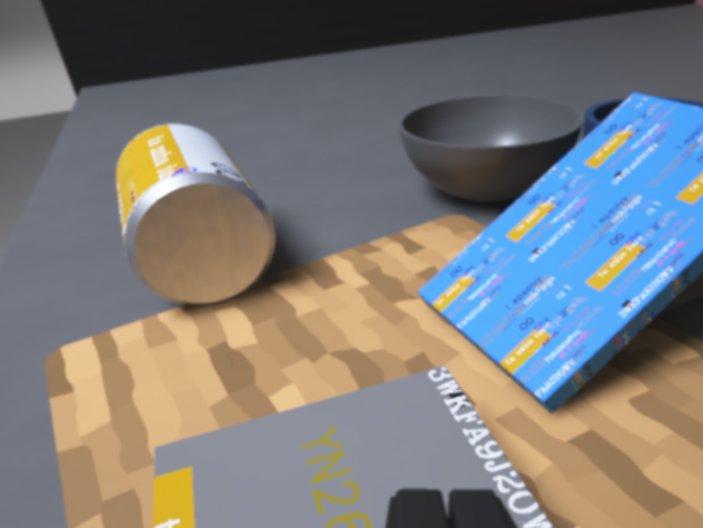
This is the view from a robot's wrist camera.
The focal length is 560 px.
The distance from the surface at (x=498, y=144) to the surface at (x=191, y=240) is 26.7 centimetres.
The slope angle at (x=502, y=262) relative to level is 29°.
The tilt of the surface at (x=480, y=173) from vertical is 22°.
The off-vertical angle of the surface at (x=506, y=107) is 11°.
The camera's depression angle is 29°.
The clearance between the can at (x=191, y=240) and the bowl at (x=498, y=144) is 11.0 centimetres.
